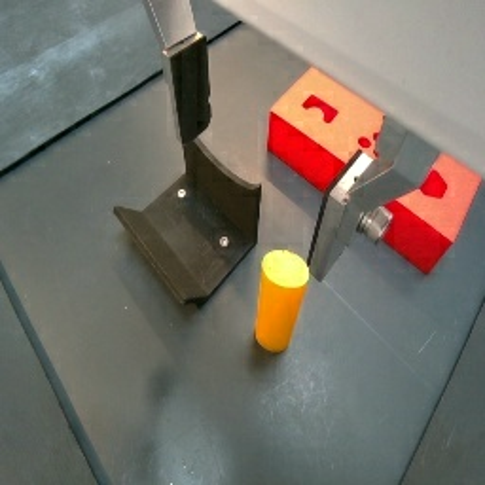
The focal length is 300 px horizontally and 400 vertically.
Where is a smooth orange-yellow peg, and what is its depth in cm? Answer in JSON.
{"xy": [285, 277], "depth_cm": 21.1}
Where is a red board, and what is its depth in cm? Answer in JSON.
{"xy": [317, 125], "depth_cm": 35.7}
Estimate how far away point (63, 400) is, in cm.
26.9
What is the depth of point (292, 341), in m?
0.295
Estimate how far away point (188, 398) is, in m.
0.271
